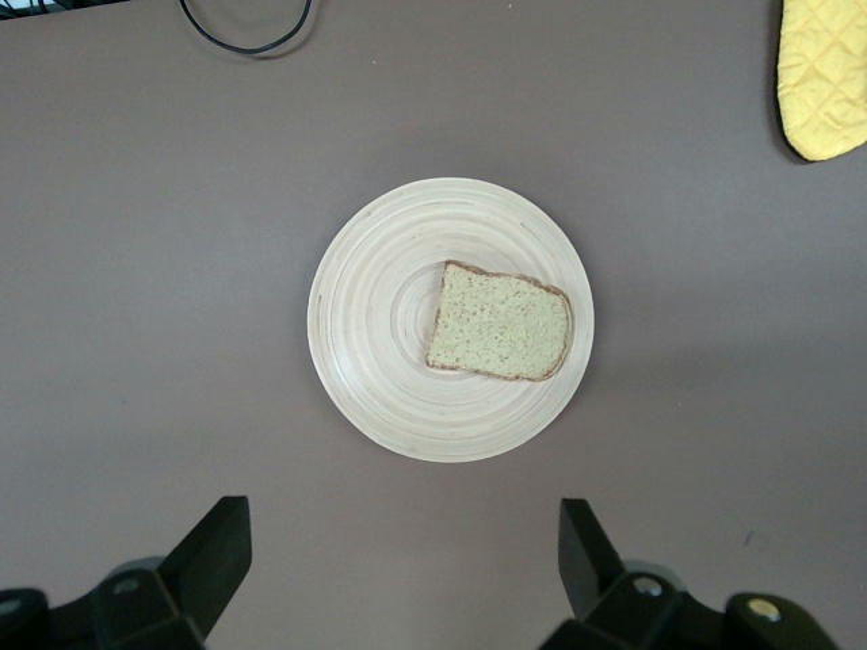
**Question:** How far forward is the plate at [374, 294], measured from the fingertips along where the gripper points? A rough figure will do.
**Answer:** 421mm.

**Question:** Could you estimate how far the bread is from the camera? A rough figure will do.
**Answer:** 554mm.

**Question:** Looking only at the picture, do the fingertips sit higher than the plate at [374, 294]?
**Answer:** No.

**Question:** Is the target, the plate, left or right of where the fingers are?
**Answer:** Left.

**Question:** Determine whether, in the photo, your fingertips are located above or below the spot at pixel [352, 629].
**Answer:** Above.

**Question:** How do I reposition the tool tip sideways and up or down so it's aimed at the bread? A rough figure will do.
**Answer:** Right 77mm, up 33mm.

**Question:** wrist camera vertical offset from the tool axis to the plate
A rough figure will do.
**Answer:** Up 66mm.

